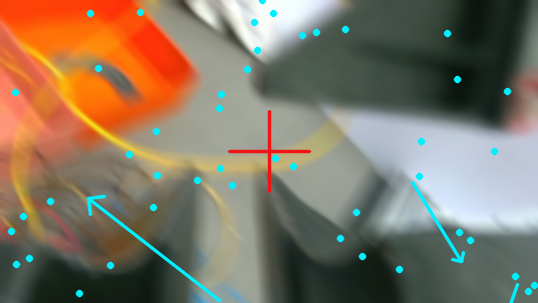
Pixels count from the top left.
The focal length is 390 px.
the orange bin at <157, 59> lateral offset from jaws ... Left by 11 centimeters.
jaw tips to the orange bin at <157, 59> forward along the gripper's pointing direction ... 35 centimeters.
